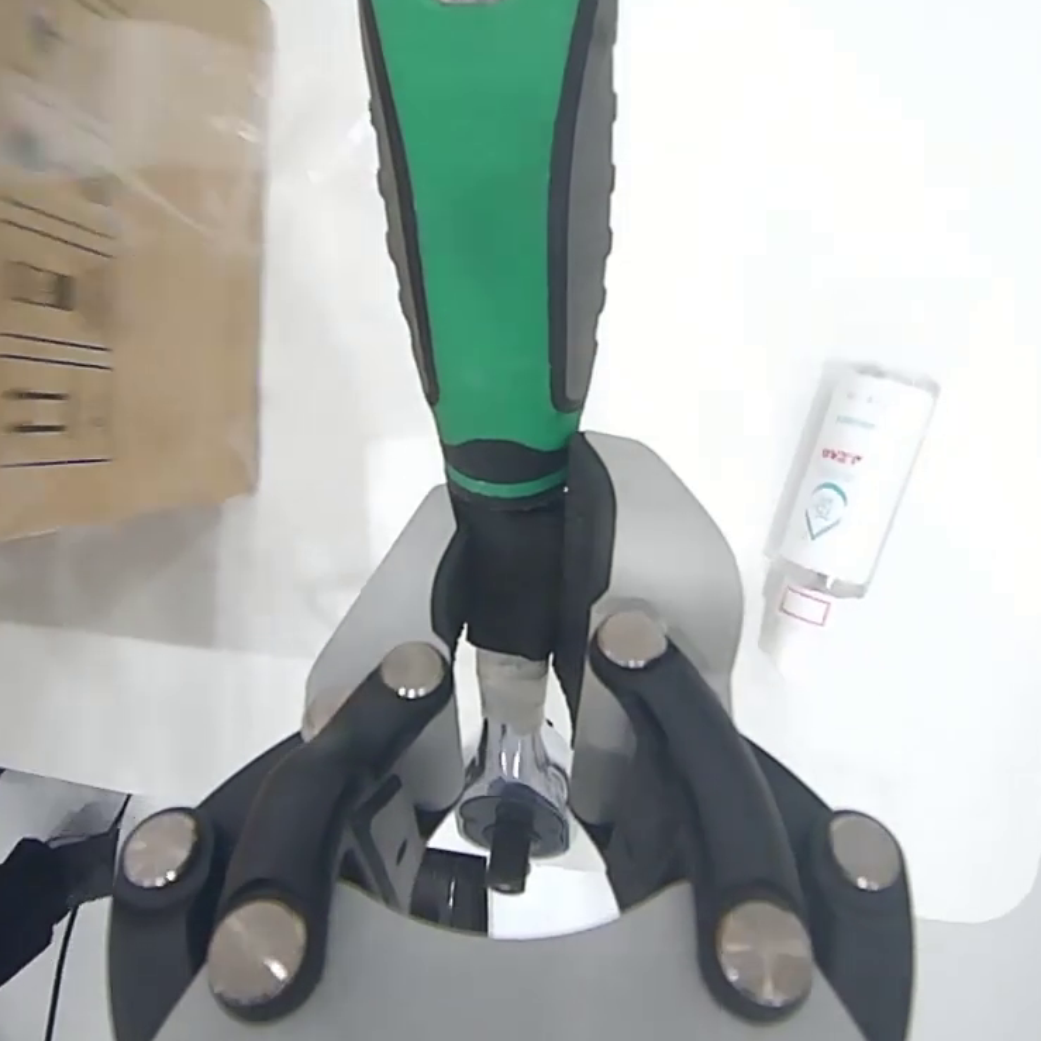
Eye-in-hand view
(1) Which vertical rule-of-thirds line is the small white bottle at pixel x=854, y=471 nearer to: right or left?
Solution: right
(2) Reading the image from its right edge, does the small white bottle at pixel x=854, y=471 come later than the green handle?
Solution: no
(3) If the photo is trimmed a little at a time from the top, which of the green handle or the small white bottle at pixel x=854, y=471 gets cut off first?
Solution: the green handle
